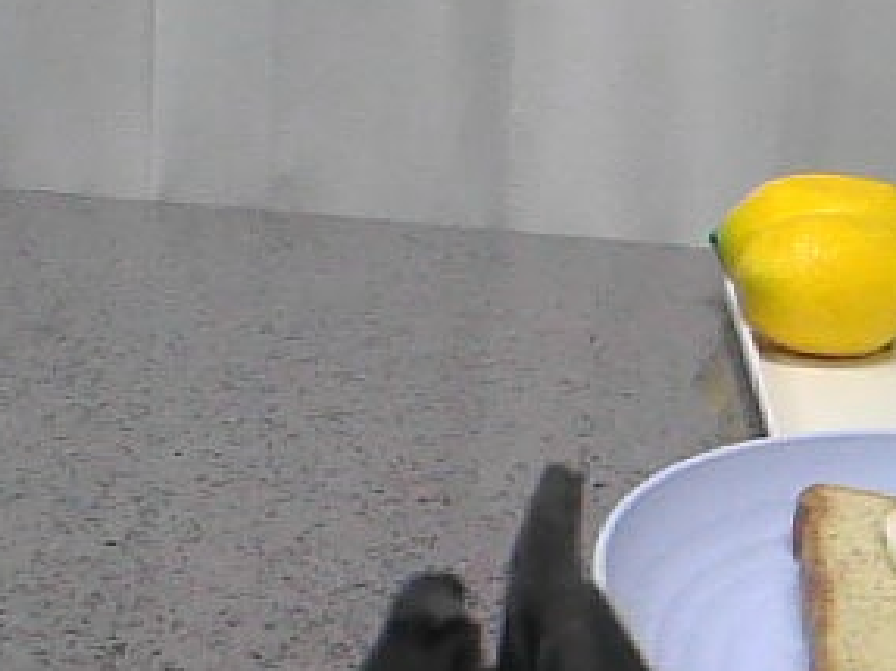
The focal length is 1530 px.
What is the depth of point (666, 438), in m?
0.512
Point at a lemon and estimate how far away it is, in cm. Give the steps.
Pixel: (822, 282)
Edges: (825, 213), (825, 354)
Size in the image = 354 - 213 = 141 px
Physical size ~ 5.7 cm
Distance = focal length * physical size / size in the image = 1530 * 5.7 / 141 = 61.9 cm
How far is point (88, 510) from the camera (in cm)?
41.9
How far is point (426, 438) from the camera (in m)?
0.495
